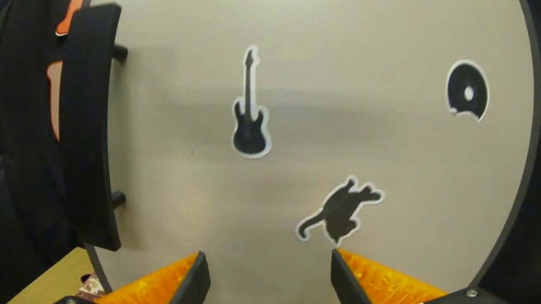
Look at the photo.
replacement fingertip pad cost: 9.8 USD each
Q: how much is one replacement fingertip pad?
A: One replacement fingertip pad costs 9.8 USD.
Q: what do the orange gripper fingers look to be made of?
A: Soft, translucent rubbery plastic
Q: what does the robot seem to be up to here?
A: It seems to be approaching a panel with a handle, possibly to open it or handle the cutouts on it.
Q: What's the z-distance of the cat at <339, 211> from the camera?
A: about 5.7 inches
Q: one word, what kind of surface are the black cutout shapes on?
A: Door
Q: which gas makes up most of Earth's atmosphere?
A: Nitrogen
